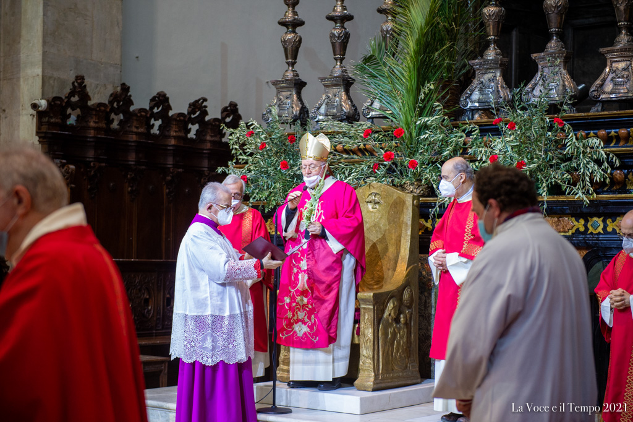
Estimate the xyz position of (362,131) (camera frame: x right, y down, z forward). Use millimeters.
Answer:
(412, -710, 6895)

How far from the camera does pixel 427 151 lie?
6551mm

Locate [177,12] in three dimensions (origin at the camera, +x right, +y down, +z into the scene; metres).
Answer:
(-1.73, -2.46, 9.57)

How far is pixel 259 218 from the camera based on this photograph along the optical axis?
6062 millimetres

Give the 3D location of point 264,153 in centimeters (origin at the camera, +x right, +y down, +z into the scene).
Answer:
(-48, -52, 707)

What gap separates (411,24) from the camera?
709 centimetres

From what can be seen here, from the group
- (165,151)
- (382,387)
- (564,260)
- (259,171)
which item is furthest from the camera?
(165,151)

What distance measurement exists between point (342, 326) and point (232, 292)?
3.89 ft

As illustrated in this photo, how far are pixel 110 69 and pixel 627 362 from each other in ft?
21.0

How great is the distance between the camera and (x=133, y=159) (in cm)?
828

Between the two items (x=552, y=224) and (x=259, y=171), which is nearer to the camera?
(x=552, y=224)

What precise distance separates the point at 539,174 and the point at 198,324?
2.84 metres

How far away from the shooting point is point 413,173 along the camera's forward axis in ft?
21.5

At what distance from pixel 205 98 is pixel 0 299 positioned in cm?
719

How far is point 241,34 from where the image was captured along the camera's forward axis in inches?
403

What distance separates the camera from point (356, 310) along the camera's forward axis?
6031mm

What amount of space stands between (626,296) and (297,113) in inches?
168

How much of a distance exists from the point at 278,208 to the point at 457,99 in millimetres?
2748

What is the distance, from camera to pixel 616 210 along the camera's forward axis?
5574 millimetres

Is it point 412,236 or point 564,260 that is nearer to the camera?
point 564,260

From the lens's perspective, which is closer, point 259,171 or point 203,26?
point 259,171

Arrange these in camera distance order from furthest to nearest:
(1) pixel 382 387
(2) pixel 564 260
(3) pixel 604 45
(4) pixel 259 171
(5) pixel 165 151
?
(3) pixel 604 45 → (5) pixel 165 151 → (4) pixel 259 171 → (1) pixel 382 387 → (2) pixel 564 260

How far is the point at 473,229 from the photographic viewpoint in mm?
5020
